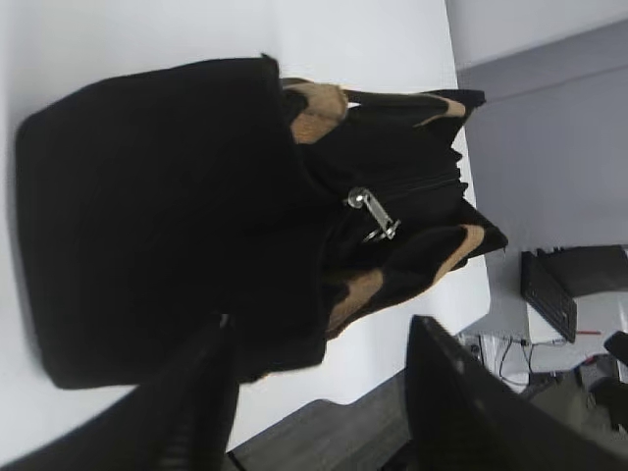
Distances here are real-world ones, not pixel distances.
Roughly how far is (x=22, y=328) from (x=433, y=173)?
22.7 cm

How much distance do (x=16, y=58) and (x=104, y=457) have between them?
0.778 feet

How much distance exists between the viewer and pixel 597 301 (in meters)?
1.426

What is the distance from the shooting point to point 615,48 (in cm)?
80.6

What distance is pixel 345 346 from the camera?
0.431 m

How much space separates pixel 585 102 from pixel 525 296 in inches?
18.67

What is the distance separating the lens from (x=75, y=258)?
226 mm

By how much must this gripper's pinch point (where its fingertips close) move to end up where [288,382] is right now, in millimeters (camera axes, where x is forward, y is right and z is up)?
(252, -22, -94)

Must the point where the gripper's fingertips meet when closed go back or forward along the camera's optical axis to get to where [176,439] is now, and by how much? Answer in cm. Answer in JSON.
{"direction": "back", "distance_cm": 5.0}

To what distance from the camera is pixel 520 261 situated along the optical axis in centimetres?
112.2

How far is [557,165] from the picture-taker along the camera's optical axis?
37.55 inches

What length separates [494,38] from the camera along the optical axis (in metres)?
0.756

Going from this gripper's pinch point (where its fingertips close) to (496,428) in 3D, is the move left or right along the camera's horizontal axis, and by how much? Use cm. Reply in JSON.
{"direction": "right", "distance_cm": 2.5}

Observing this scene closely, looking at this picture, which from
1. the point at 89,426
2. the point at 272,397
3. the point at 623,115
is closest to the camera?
the point at 89,426

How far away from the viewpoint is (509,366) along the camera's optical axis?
5.420ft

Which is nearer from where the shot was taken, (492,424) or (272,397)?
(492,424)

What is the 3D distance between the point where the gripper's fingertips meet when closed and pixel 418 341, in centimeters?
2.5

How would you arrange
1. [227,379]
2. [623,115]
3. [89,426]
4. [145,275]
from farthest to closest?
[623,115], [145,275], [227,379], [89,426]

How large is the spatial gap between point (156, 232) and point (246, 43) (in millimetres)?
200

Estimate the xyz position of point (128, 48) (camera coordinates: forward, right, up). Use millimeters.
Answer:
(286, -109, 101)

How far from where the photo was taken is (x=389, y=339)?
486mm

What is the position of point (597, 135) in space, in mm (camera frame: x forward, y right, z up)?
(900, 522, 154)

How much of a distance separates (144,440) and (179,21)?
0.305m

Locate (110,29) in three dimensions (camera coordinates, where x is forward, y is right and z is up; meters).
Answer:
(0.279, -0.117, 0.109)

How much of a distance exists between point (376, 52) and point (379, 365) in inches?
12.62

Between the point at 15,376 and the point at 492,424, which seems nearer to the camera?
the point at 492,424

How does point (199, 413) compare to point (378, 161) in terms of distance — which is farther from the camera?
point (378, 161)
